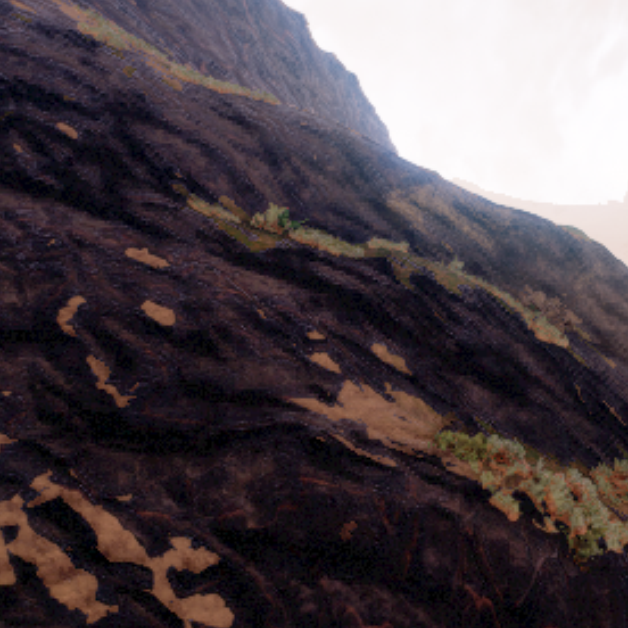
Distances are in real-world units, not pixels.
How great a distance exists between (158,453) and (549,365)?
6401 millimetres

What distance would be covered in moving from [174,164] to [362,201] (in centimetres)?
363

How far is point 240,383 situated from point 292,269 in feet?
8.93

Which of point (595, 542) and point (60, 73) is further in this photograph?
point (60, 73)

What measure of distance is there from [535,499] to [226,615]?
2.72 m

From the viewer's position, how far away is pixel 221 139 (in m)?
13.3

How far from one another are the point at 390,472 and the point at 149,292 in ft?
11.7

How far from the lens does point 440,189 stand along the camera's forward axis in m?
15.6

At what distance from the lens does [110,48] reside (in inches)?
592

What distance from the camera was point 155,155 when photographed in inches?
466

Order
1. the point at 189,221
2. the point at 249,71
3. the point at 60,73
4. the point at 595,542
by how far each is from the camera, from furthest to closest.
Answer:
the point at 249,71 → the point at 60,73 → the point at 189,221 → the point at 595,542

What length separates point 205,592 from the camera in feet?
16.2

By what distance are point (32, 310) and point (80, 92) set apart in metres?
6.32

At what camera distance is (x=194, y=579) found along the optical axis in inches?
197

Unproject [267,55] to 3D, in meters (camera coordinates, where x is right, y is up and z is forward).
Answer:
(-1.94, 11.98, 34.21)

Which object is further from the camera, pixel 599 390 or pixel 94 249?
pixel 599 390

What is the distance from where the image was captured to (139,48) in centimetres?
1756

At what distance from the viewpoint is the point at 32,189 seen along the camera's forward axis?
951 cm

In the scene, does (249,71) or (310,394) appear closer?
(310,394)

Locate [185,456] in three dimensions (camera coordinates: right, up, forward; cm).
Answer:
(-97, -112, 608)

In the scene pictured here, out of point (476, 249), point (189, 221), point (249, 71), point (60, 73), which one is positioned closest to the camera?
point (189, 221)

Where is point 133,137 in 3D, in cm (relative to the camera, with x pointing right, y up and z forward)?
(-272, 277, 1196)

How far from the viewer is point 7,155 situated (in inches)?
397
